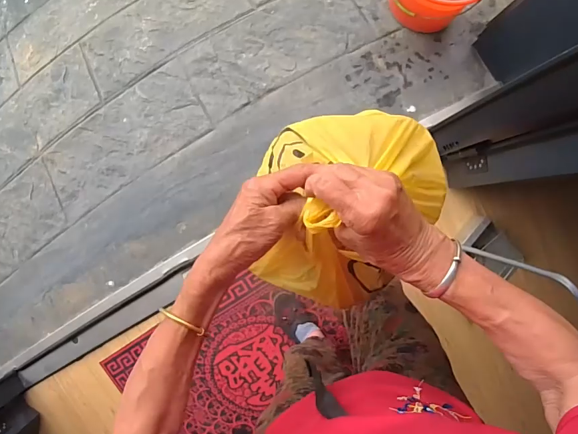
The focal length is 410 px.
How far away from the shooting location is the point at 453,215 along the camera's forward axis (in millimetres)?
1247

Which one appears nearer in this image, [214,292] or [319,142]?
[214,292]

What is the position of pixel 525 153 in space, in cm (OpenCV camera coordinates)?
(51.4, -14.6, 79.4)

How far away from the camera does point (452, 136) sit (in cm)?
97.4

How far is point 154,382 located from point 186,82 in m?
1.125

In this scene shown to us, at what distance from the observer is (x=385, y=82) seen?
1.252 metres

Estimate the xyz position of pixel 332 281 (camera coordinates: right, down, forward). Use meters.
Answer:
(0.047, 0.069, 0.439)

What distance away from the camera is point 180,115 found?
4.178 feet

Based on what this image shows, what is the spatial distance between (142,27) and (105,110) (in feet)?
1.042

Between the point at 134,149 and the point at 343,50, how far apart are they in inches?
29.48

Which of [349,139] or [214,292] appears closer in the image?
[214,292]

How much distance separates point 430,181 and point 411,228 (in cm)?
13.5

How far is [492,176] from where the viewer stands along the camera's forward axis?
3.160 feet

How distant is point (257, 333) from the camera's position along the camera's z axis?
4.137ft

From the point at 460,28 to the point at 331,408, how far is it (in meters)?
1.350

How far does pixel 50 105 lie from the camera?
1297 millimetres

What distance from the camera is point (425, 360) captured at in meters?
0.554

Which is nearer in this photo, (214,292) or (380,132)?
(214,292)

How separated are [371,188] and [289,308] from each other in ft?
3.111

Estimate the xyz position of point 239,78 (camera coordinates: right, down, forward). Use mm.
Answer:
(-165, -440, 1265)

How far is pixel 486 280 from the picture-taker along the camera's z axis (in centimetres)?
32.9
